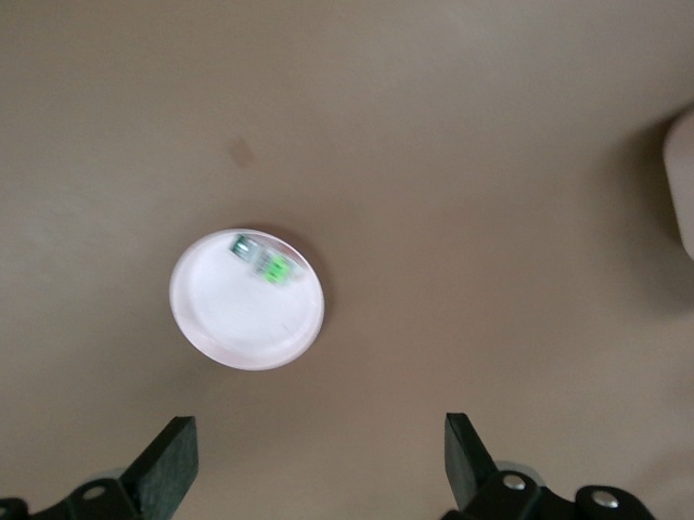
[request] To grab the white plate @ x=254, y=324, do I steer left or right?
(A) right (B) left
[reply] B
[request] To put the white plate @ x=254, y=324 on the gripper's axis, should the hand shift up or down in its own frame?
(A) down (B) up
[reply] A
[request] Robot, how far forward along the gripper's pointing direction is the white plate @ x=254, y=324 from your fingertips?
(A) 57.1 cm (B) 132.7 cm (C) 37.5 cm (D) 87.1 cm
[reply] C
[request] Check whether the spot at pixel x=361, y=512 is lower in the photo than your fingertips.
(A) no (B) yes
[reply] B
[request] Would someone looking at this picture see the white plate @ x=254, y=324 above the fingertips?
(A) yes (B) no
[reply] A
